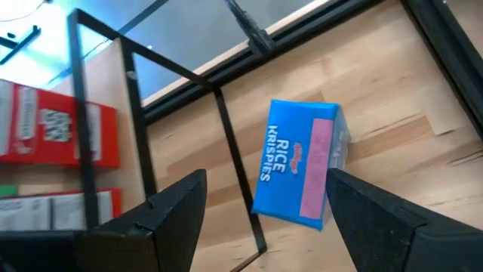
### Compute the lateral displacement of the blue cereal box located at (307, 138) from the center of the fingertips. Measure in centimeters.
right 2.4

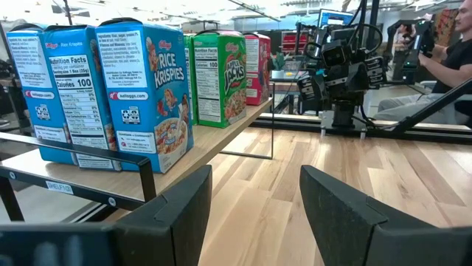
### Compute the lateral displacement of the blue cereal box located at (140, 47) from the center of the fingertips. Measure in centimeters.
left 8.0

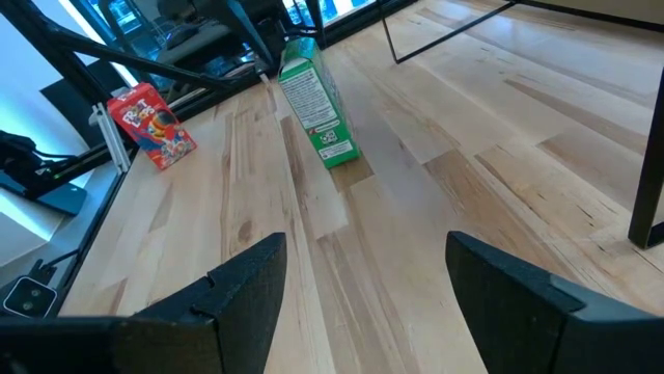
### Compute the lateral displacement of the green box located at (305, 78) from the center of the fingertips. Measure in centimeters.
left 4.2

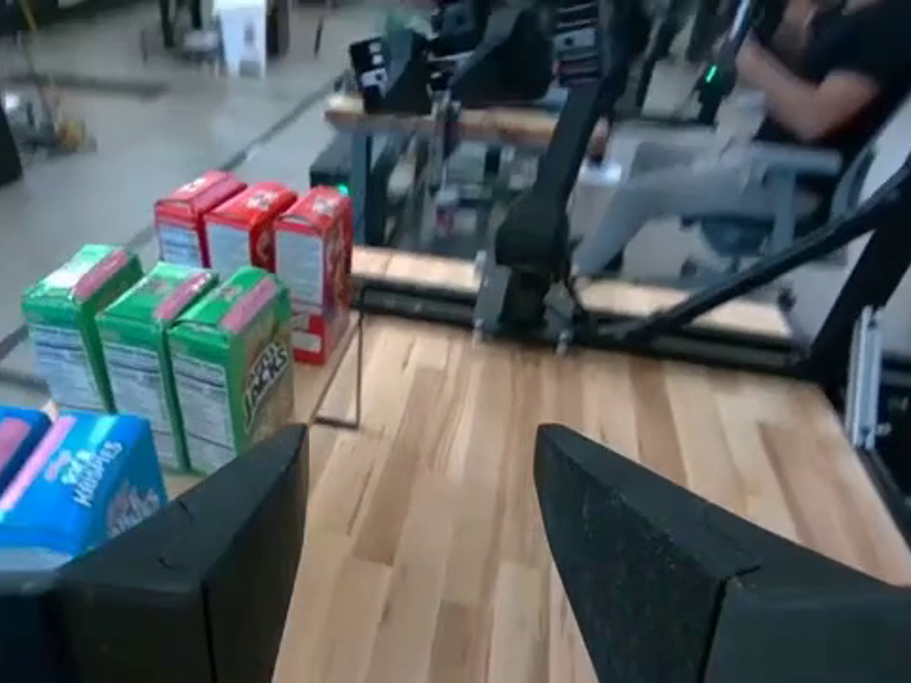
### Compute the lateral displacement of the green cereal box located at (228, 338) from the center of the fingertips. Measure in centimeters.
left 8.9

